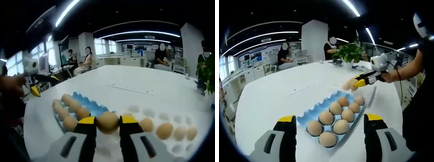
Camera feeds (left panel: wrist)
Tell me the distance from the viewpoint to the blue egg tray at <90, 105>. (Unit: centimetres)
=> 23.5
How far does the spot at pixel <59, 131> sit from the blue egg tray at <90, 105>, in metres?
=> 0.152
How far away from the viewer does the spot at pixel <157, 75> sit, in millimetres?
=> 515
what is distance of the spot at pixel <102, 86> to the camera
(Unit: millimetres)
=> 425
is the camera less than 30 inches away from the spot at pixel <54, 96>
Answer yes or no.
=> yes
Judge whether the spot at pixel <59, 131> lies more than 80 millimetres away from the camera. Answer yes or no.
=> yes
